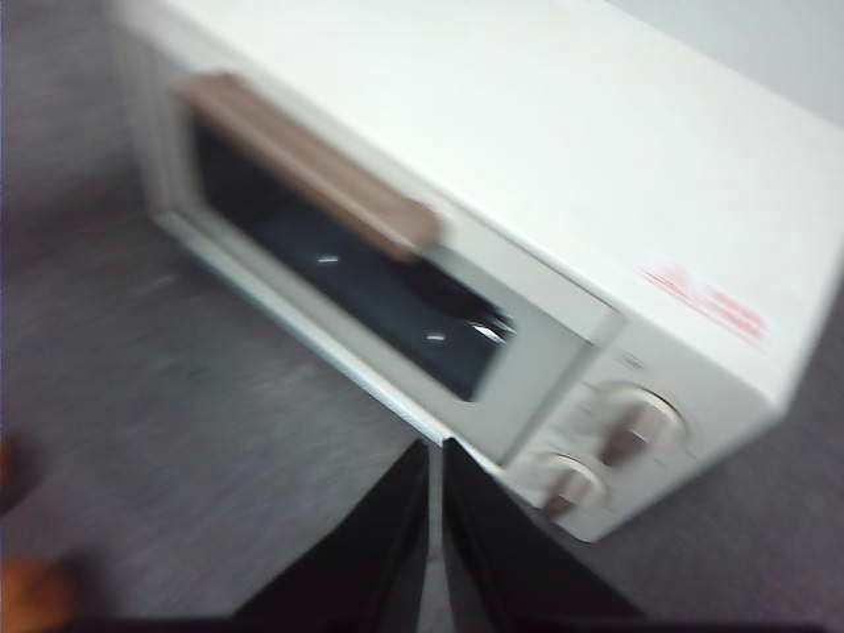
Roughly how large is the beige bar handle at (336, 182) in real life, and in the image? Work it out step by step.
Physical span ≈ 12.7 cm
Edges: (188, 82), (427, 244)
Span in pixels = sqrt((427 - 188)^2 + (244 - 82)^2) = 289 px
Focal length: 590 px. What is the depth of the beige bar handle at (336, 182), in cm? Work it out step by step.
Distance from the camera = focal length * physical span / span in pixels = 590 * 12.7 / 289 = 25.9 cm
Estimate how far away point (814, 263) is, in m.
0.25
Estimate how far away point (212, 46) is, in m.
0.27
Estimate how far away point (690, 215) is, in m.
0.25
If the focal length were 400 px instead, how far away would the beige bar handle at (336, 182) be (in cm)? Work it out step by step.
Distance from the camera = focal length * physical span / span in pixels = 400 * 12.7 / 289 = 17.6 cm
